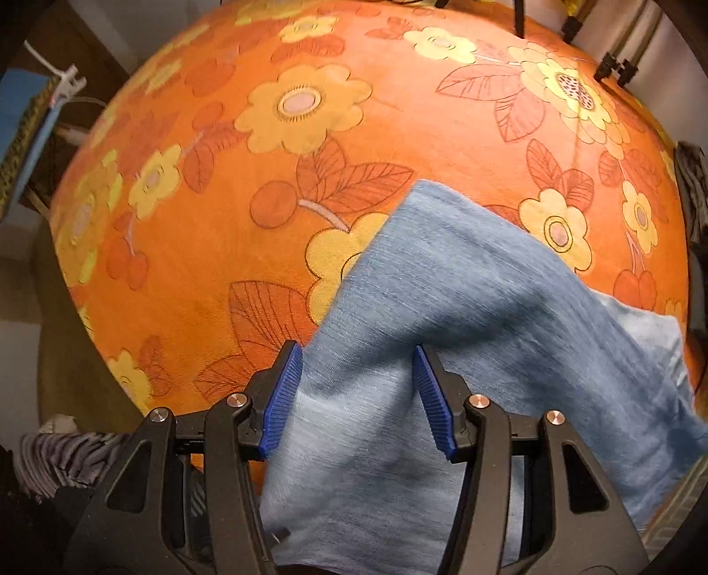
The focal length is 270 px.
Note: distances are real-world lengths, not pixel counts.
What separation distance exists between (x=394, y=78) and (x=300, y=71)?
0.082m

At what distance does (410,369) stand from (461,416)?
51 millimetres

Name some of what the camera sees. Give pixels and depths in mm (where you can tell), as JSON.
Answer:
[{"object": "blue box", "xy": [22, 132]}, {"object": "pants", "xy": [486, 288], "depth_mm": 112}]

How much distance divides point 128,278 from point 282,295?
0.465 ft

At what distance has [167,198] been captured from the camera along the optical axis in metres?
0.170

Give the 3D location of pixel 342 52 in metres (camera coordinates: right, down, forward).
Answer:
(-0.012, -0.207, 0.184)

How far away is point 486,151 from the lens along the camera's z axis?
15.7cm

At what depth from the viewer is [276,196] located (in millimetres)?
161

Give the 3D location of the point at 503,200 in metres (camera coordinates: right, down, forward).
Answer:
(0.094, -0.051, 0.151)

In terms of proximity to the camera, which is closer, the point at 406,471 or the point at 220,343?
the point at 406,471

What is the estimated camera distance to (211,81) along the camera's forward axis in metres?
0.195

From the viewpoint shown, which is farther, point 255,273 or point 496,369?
point 255,273

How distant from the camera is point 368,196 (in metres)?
0.156

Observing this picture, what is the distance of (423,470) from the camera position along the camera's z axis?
0.380ft

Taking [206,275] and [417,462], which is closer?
[417,462]

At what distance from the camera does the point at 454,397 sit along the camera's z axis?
0.076m

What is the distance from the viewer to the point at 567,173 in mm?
151

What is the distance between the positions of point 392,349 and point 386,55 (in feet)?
0.776
